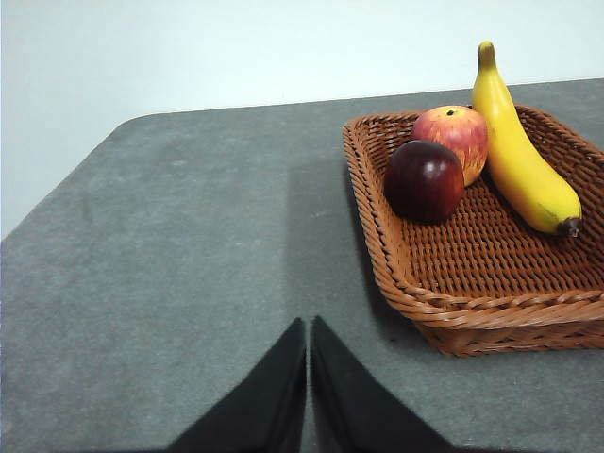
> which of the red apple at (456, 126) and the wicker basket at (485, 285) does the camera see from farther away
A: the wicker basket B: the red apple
B
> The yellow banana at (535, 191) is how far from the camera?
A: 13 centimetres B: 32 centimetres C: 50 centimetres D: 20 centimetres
B
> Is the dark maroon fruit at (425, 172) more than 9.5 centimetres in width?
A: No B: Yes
A
